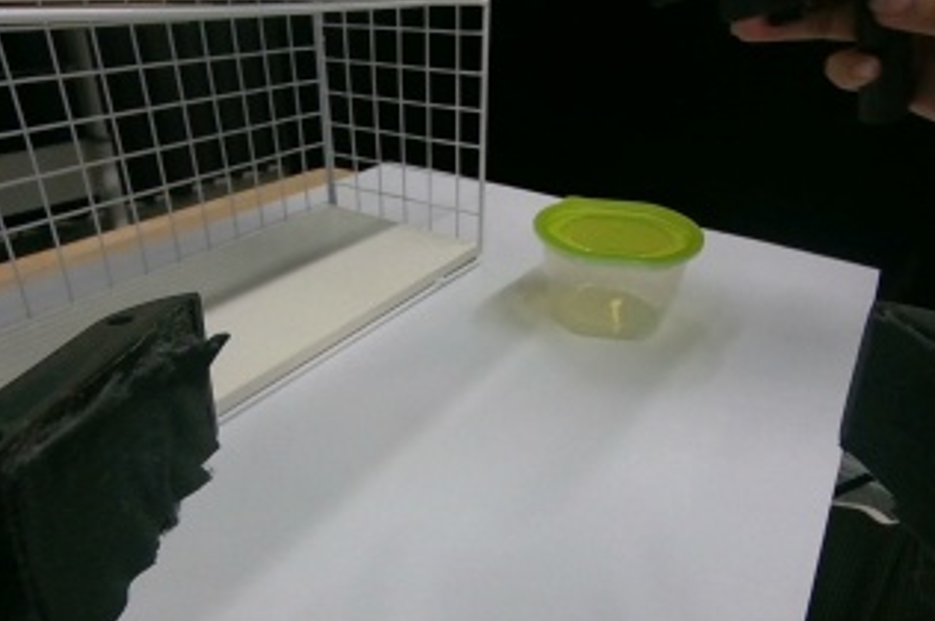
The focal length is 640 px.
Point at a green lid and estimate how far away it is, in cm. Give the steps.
Position in the image: (613, 232)
Endpoints: (534, 223), (701, 239)
Size in pixels = sqrt((701 - 534)**2 + (239 - 223)**2) = 168 px
Actual size ~ 10.3 cm
Distance = focal length * actual size / size in pixels = 640 * 10.3 / 168 = 39.2 cm
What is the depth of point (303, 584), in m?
0.24
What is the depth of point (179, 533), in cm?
25.7
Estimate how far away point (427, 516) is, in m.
0.27
